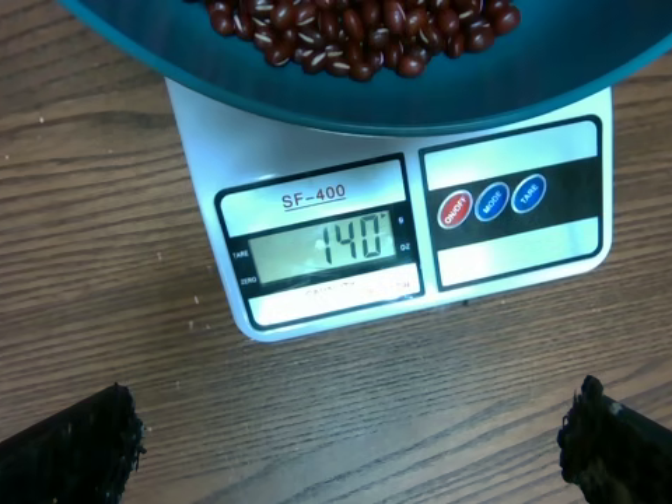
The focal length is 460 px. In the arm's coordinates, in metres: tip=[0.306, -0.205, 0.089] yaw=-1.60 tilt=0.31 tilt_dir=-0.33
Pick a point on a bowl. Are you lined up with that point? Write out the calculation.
Bowl: at (122, 39)
Spot straight below the gripper: (339, 304)
Error right in the picture ≈ -0.040 m
Error up in the picture ≈ 0.071 m
Picture right, in the arm's axes = (cos(yaw), sin(yaw)) = (cos(-1.60), sin(-1.60)) = (-0.029, -1.000)
Picture up, in the arm's axes = (-sin(yaw), cos(yaw)) = (1.000, -0.029)
Move = error right * picture right + error up * picture up = -0.040 * (-0.029, -1.000) + 0.071 * (1.000, -0.029) = (0.072, 0.038) m
New position = tip + move = (0.306, -0.205) + (0.072, 0.038) = (0.378, -0.167) m
Length of the move = sqrt(0.072^2 + 0.038^2) = 0.081 m
Lined up (within 0.02 m)? 0.081 >= 0.02, so no
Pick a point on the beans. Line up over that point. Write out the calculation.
Beans: at (360, 25)
Spot straight below the gripper: (339, 304)
Error right in the picture ≈ 0.003 m
Error up in the picture ≈ 0.091 m
Picture right, in the arm's axes = (cos(yaw), sin(yaw)) = (cos(-1.60), sin(-1.60)) = (-0.029, -1.000)
Picture up, in the arm's axes = (-sin(yaw), cos(yaw)) = (1.000, -0.029)
Move = error right * picture right + error up * picture up = 0.003 * (-0.029, -1.000) + 0.091 * (1.000, -0.029) = (0.091, -0.006) m
New position = tip + move = (0.306, -0.205) + (0.091, -0.006) = (0.397, -0.211) m
Length of the move = sqrt(0.091^2 + (-0.006)^2) = 0.091 m
Lined up to begin with (within 0.02 m)? 0.091 >= 0.02, so no
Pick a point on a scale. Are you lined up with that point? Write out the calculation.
Scale: at (514, 259)
Spot straight below the gripper: (339, 304)
Error right in the picture ≈ 0.070 m
Error up in the picture ≈ 0.017 m
Picture right, in the arm's axes = (cos(yaw), sin(yaw)) = (cos(-1.60), sin(-1.60)) = (-0.029, -1.000)
Picture up, in the arm's axes = (-sin(yaw), cos(yaw)) = (1.000, -0.029)
Move = error right * picture right + error up * picture up = 0.070 * (-0.029, -1.000) + 0.017 * (1.000, -0.029) = (0.015, -0.070) m
New position = tip + move = (0.306, -0.205) + (0.015, -0.070) = (0.321, -0.275) m
Length of the move = sqrt(0.015^2 + (-0.070)^2) = 0.072 m
Lined up (within 0.02 m)? 0.072 >= 0.02, so no
